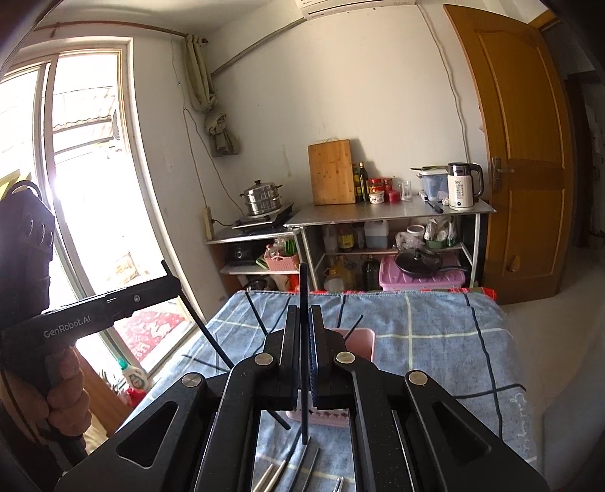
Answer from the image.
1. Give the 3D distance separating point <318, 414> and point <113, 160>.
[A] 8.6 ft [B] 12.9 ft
[A]
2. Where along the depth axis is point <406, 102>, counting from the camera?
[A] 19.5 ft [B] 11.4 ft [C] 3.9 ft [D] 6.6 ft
[C]
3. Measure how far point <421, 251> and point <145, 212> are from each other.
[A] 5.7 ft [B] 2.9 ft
[A]
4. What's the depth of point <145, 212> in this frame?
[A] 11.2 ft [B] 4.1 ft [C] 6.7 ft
[B]
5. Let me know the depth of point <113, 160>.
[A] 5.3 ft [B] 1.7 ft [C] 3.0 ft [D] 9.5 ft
[A]
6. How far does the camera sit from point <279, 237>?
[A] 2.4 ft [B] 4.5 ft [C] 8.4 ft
[B]
